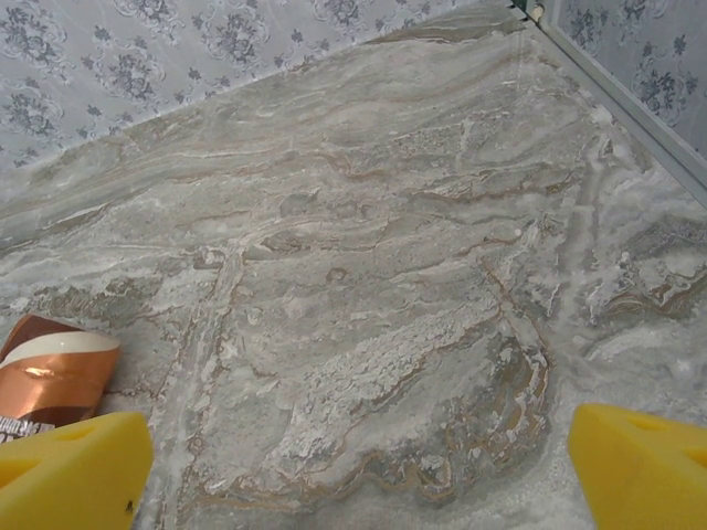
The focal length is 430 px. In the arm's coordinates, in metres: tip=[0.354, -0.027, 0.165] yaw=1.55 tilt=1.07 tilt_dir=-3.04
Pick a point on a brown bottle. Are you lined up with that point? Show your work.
Brown bottle: at (50, 370)
Spot straight below the gripper: (426, 506)
Gap right in the picture ≈ -0.196 m
Gap up in the picture ≈ 0.068 m
Picture right, in the arm's axes = (cos(yaw), sin(yaw)) = (cos(1.55), sin(1.55)) = (0.021, 1.000)
Picture up, in the arm's axes = (-sin(yaw), cos(yaw)) = (-1.000, 0.021)
Move = gap right * picture right + gap up * picture up = -0.196 * (0.021, 1.000) + 0.068 * (-1.000, 0.021) = (-0.072, -0.195) m
Goal = tip + move = (0.354, -0.027) + (-0.072, -0.195) = (0.282, -0.222) m
Distance to move = sqrt((-0.072)^2 + (-0.195)^2) = 0.208 m
Lined up (within 0.02 m)? 0.208 >= 0.02, so no
